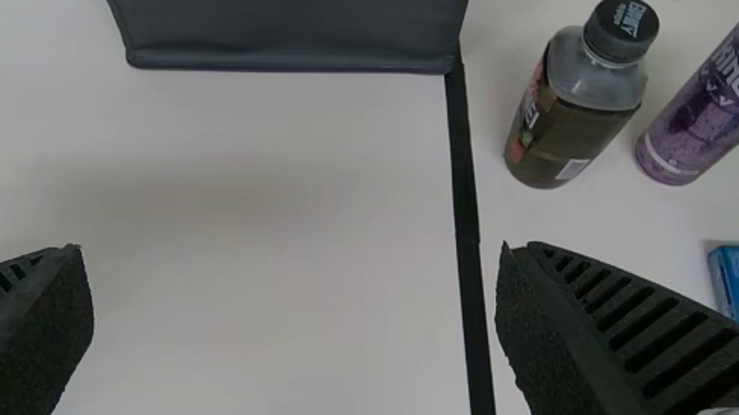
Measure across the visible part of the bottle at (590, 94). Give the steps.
Real span ≈ 7.0 cm
Endpoints: (535, 70), (633, 114)
Span in pixels = √((633 - 535)² + (114 - 70)²) = 107 px
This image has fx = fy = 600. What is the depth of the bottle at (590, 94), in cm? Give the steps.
Distance = focal length · real span / span in pixels = 600 · 7.0 / 107 = 39.3 cm
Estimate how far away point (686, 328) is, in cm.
8.3
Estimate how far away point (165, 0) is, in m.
0.47
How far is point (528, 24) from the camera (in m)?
0.57
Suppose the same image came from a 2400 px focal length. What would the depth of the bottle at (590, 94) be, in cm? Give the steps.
Distance = focal length · real span / span in pixels = 2400 · 7.0 / 107 = 157.0 cm
